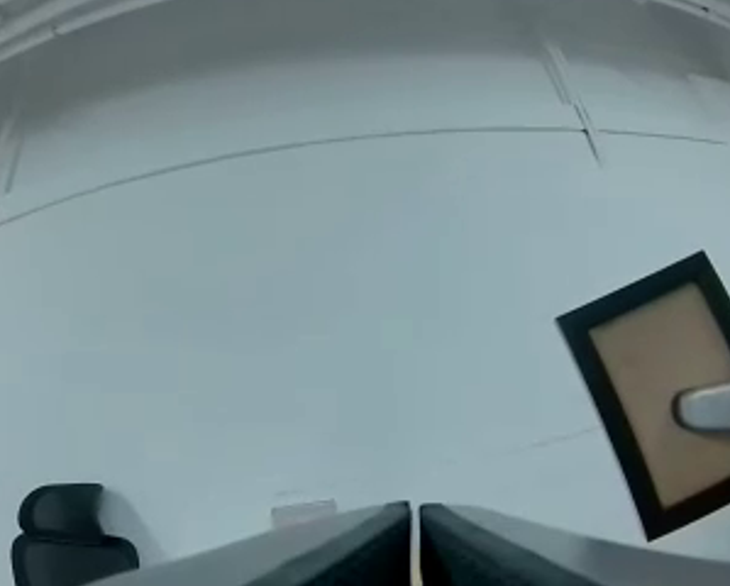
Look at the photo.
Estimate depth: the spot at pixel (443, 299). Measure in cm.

Around 106 centimeters

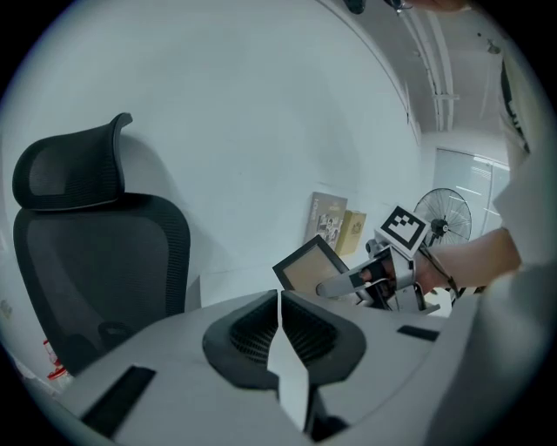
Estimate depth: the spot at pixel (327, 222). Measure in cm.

Around 49 centimeters

